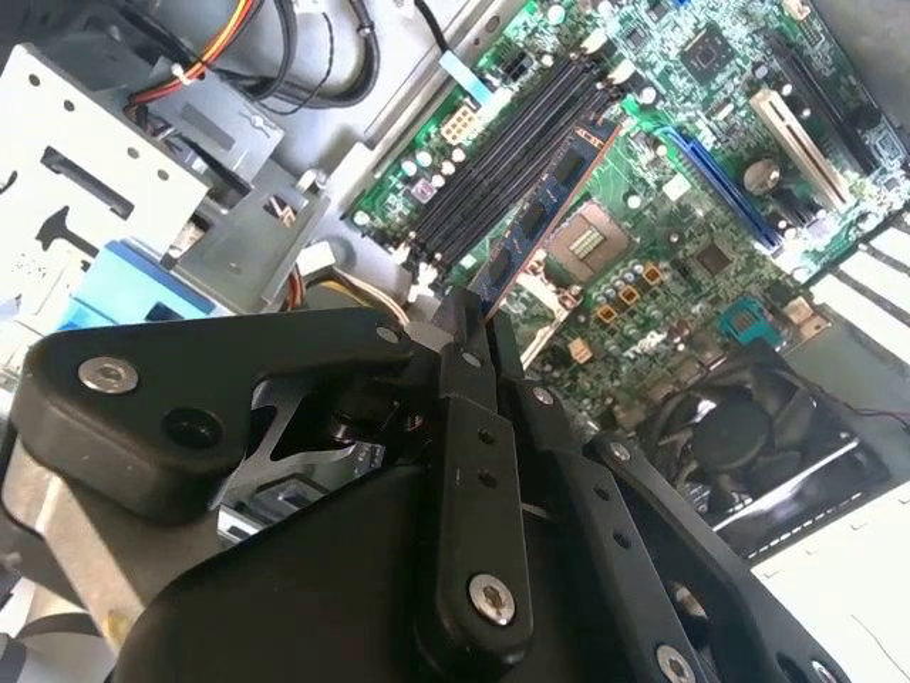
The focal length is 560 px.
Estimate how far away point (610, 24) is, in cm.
28.5
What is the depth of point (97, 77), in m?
0.269
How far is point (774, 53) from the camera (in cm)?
29.2
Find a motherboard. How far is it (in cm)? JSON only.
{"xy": [754, 160], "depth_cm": 32.0}
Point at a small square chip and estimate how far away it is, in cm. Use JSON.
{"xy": [708, 53], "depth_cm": 29.2}
